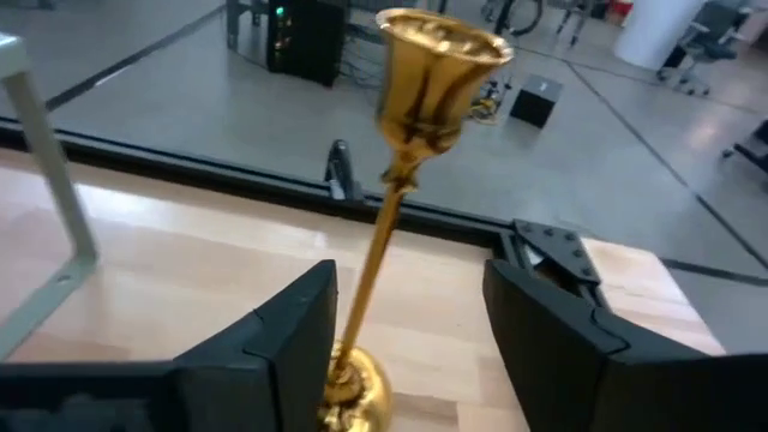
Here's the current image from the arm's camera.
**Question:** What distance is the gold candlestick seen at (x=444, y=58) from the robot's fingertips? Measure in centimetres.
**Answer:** 5.8 centimetres

